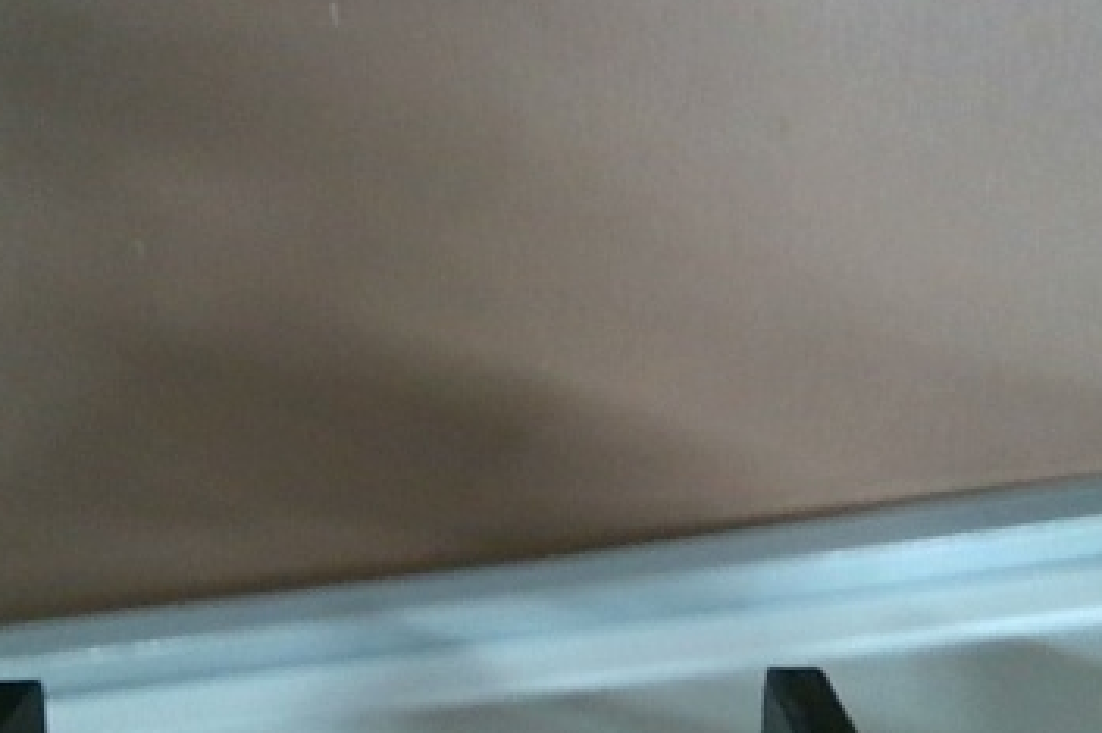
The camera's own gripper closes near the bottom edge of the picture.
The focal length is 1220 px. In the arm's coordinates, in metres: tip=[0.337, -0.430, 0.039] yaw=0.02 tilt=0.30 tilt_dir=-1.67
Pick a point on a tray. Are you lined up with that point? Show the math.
Tray: pixel (389, 712)
Where the gripper would land: (426, 588)
Error right in the image ≈ -0.005 m
Error up in the image ≈ -0.016 m
Image right, in the arm's axes = (cos(yaw), sin(yaw)) = (cos(0.02), sin(0.02)) = (1.000, 0.020)
Image up, in the arm's axes = (-sin(yaw), cos(yaw)) = (-0.020, 1.000)
Move = error right · image right + error up · image up = -0.005 · (1.000, 0.020) + (-0.016) · (-0.020, 1.000) = (-0.005, -0.016) m
Goal = tip + move = (0.337, -0.430) + (-0.005, -0.016) = (0.332, -0.446) m
Distance to move = √((-0.005)² + (-0.016)²) = 0.017 m
Lined up (within 0.02 m)? 0.017 < 0.02, so yes
